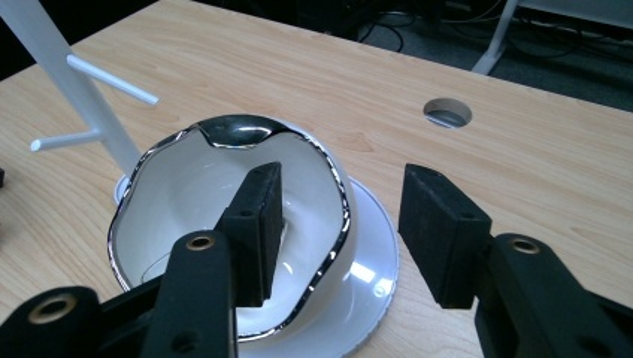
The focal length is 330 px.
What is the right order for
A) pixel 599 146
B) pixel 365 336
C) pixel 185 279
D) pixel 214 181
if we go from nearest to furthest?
pixel 185 279 < pixel 365 336 < pixel 214 181 < pixel 599 146

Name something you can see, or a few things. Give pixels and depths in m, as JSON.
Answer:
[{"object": "bowl", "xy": [187, 202], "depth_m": 0.226}]

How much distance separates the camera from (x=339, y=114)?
1.154 ft

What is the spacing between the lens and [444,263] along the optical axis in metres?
0.078

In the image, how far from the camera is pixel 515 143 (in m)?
0.308

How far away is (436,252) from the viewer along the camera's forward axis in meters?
0.082

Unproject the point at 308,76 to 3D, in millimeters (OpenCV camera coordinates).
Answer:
(-9, -126, 399)

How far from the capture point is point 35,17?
6.93 inches

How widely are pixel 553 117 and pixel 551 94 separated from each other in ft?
0.127

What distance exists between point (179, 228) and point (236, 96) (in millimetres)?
209

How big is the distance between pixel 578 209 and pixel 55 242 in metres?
0.436

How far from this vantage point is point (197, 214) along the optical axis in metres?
0.230

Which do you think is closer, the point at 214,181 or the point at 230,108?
the point at 214,181

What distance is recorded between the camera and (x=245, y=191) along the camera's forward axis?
88 mm

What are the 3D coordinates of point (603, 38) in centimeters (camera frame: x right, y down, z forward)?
(134.9, -66.0, 151.4)

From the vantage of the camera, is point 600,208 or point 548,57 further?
point 548,57

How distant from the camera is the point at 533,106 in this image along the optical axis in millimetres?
339
